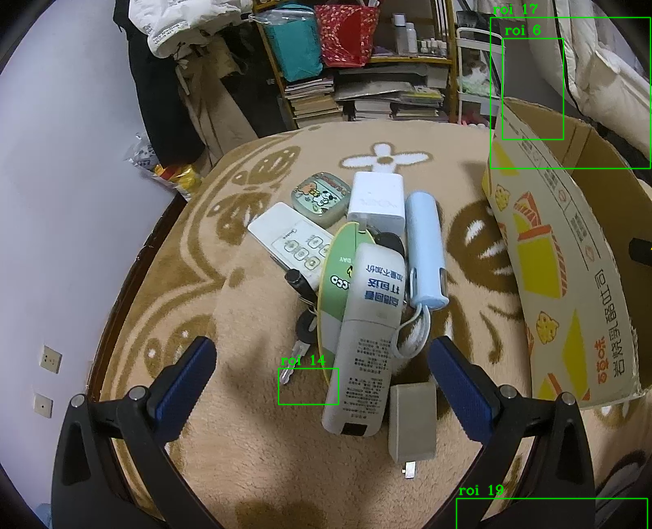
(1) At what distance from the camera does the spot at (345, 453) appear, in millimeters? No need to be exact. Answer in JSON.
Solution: {"result_mm": 142}
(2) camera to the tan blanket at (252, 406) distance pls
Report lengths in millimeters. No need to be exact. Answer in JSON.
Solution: {"result_mm": 172}
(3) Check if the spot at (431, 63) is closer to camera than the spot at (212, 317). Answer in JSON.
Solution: {"result": false}
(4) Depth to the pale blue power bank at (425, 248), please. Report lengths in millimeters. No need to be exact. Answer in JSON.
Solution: {"result_mm": 190}
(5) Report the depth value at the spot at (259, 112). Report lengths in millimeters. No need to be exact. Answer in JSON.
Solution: {"result_mm": 927}
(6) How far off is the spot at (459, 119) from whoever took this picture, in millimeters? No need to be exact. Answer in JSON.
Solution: {"result_mm": 794}
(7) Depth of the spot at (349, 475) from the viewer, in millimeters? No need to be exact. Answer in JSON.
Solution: {"result_mm": 131}
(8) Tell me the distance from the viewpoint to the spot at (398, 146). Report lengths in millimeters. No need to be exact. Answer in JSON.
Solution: {"result_mm": 313}
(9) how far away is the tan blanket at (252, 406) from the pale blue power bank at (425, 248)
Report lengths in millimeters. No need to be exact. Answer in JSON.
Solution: {"result_mm": 187}
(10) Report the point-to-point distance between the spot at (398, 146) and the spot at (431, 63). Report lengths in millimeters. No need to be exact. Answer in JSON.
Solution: {"result_mm": 777}
